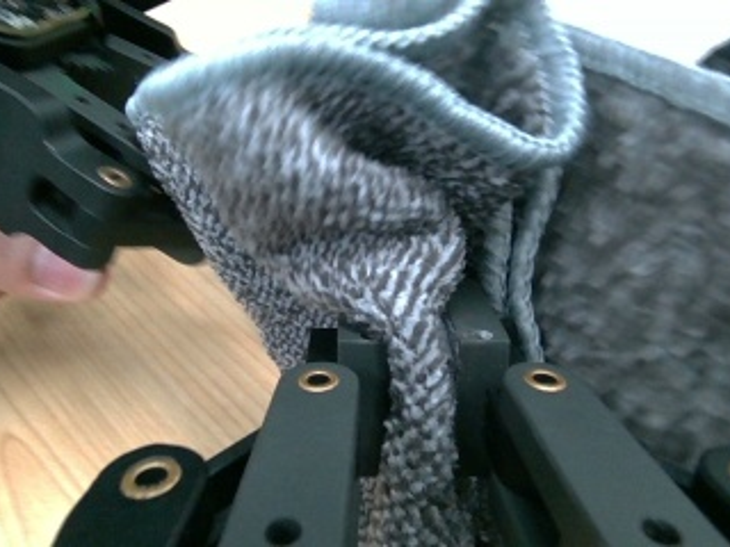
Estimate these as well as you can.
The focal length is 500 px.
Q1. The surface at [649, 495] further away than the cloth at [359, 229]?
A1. No

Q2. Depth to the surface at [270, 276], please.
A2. 8.9cm

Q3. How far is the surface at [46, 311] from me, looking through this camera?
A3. 20.7cm

